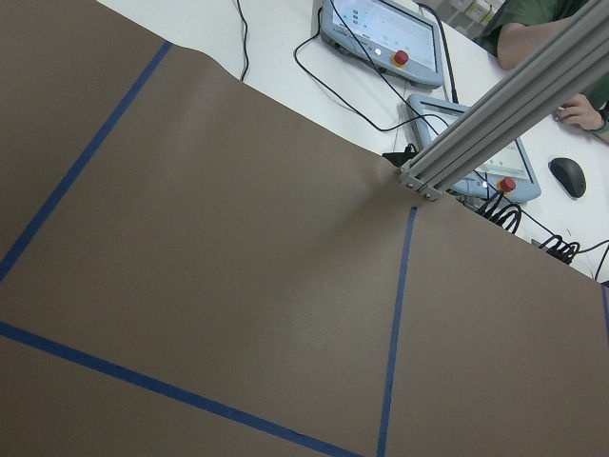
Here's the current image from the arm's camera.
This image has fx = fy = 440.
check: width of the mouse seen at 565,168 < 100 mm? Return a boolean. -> True
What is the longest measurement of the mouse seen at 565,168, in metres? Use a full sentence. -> At its longest, the mouse seen at 565,168 measures roughly 0.100 m.
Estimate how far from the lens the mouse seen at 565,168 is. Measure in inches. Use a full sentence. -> The mouse seen at 565,168 appears at a camera distance of 41.0 in.
